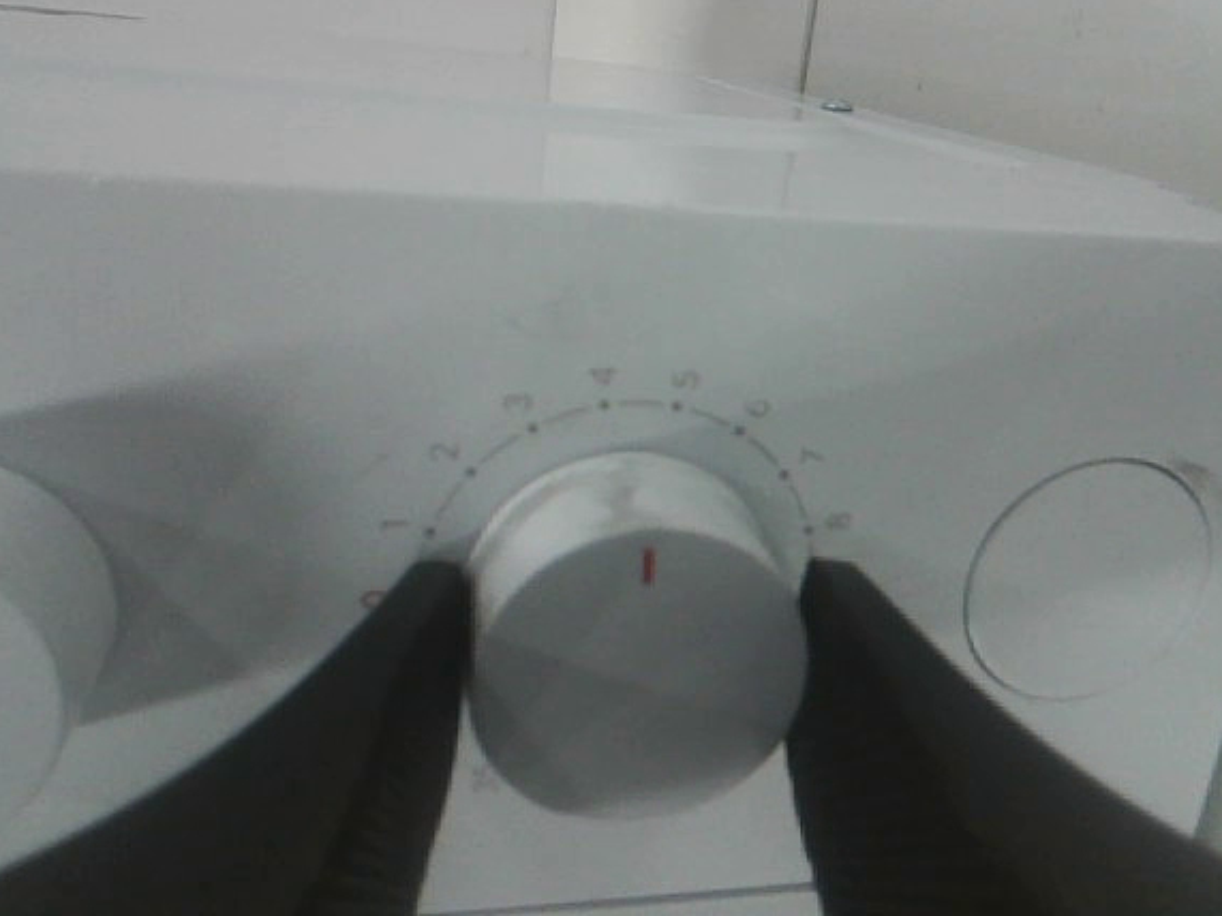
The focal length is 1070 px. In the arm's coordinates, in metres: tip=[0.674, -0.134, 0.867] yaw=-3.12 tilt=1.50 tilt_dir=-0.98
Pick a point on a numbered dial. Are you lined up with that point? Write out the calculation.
Numbered dial: pixel (632, 649)
Going straight down, the gripper lands at: (629, 642)
Gap right in the picture ≈ 0.011 m
Gap up in the picture ≈ -0.005 m
Picture right, in the arm's axes = (cos(yaw), sin(yaw)) = (cos(-3.12), sin(-3.12)) = (-1.000, -0.022)
Picture up, in the arm's axes = (-sin(yaw), cos(yaw)) = (0.022, -1.000)
Move = gap right · picture right + gap up · picture up = 0.011 · (-1.000, -0.022) + (-0.005) · (0.022, -1.000) = (-0.011, 0.005) m
New position = tip + move = (0.674, -0.134) + (-0.011, 0.005) = (0.663, -0.129) m
Distance to move = √((-0.011)² + 0.005²) = 0.012 m
Lined up (within 0.02 m)? 0.012 < 0.02, so yes
